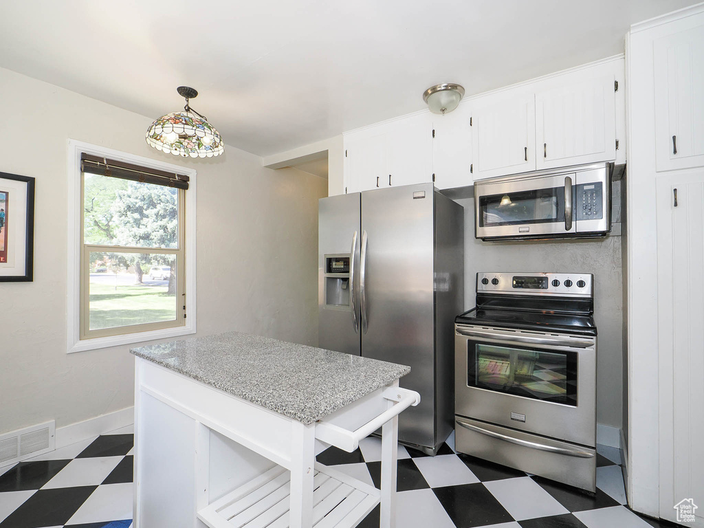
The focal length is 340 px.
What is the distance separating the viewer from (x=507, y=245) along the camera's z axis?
99.7 inches

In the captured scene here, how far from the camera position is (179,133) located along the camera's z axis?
184 centimetres

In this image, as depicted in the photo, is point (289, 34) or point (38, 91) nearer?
point (289, 34)

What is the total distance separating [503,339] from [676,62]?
5.15 feet

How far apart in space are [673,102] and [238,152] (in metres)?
3.17

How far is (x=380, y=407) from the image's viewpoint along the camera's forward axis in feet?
3.76

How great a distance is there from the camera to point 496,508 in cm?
169

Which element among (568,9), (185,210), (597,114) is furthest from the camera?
(185,210)

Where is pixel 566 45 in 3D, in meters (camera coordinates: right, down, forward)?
(1.15, -1.17, 1.83)

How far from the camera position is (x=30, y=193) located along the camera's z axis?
2123 millimetres

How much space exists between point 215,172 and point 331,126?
117 centimetres

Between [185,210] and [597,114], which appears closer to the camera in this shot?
[597,114]

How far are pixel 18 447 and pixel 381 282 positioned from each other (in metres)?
2.46

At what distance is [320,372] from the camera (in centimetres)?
114

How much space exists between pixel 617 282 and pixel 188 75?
9.87ft

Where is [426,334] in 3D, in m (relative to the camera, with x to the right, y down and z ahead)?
(0.47, 0.44, 2.12)

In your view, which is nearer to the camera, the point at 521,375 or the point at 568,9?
the point at 568,9

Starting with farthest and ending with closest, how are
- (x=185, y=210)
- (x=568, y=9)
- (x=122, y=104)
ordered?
(x=185, y=210)
(x=122, y=104)
(x=568, y=9)

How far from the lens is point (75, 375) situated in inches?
91.9

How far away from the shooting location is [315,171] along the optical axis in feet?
13.7

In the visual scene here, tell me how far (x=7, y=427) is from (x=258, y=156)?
2815 mm

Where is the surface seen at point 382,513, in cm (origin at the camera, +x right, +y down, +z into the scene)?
(10, 82, 112)

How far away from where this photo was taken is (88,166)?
2348mm
